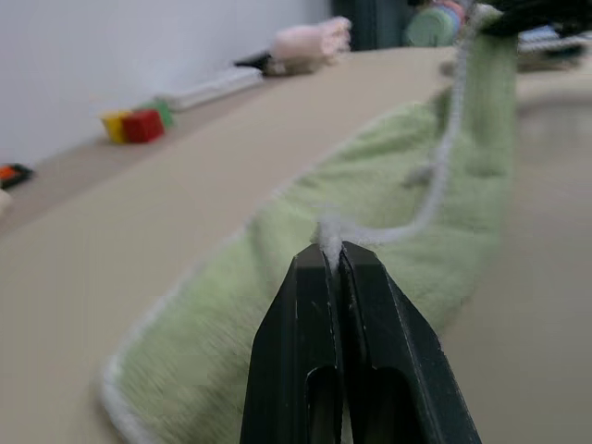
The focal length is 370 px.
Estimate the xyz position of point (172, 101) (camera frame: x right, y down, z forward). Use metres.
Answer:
(-0.215, -0.215, 0.636)

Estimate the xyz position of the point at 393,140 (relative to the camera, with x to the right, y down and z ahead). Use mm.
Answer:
(86, -74, 323)

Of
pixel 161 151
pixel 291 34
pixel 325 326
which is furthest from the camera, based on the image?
pixel 291 34

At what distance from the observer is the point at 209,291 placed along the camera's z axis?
20.0 centimetres

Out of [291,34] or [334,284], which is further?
[291,34]

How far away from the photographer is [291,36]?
2.306 feet

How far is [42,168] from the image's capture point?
506 mm

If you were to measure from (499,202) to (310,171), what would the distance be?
140 mm

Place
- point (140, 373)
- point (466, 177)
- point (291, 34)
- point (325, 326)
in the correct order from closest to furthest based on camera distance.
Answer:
point (325, 326) → point (140, 373) → point (466, 177) → point (291, 34)

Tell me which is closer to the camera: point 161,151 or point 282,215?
point 282,215

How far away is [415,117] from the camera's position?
35.6cm

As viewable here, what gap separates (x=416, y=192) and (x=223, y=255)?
135 millimetres

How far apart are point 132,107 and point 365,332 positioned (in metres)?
0.691

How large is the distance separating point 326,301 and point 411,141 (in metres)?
0.280

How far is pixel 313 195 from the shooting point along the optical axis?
0.883ft

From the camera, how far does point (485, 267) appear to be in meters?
0.188

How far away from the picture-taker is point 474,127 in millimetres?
310

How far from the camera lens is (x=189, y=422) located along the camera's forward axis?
138 mm

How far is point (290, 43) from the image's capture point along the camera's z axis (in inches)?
27.61

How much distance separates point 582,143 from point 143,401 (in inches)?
14.03

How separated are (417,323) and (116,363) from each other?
0.151m

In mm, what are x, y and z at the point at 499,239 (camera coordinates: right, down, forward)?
(116, 9, 206)
